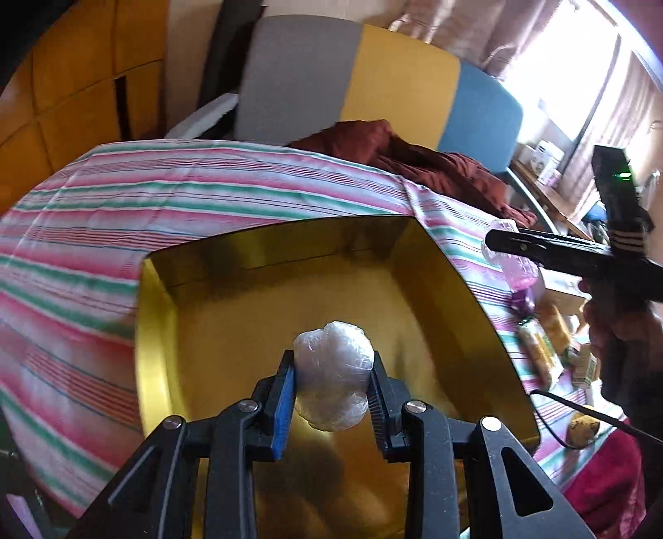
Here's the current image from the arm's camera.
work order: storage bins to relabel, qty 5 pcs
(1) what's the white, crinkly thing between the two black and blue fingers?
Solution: something wrapped in clear plastic
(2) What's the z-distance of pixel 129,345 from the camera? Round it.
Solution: Close to 7 inches.
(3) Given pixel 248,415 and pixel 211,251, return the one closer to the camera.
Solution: Pixel 248,415 is closer to the camera.
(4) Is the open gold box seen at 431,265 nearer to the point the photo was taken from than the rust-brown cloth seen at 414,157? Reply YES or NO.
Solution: YES
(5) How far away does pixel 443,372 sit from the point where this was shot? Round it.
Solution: Depth: 9 inches.
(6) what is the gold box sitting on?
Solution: it's on a striped cloth in pink, white, green and blue.
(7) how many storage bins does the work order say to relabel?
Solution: it says to relabel 5 pcs.
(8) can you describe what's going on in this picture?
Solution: a black gripper with blue fingertips is holding a plastic-wrapped item over an open gold box on a striped cloth. more small items are gathered on the right, where a hand is holding another black device. behind them are a chair with a grey, yellow and blue back, a dark reddish cloth and a bright window.
